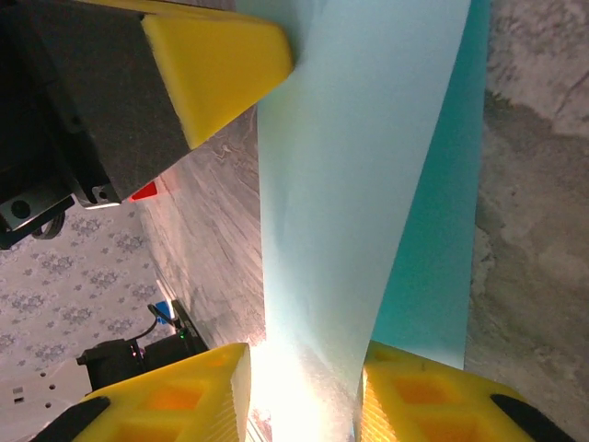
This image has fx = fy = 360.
Measured left/right from the fingertips, the paper near x=359, y=184 sits 2 cm to the right.
The approach-axis offset between the TCP and the paper near x=359, y=184 is 3 cm.
In the gripper frame, the vertical correction needed to align with the paper near x=359, y=184 is 4 cm up.
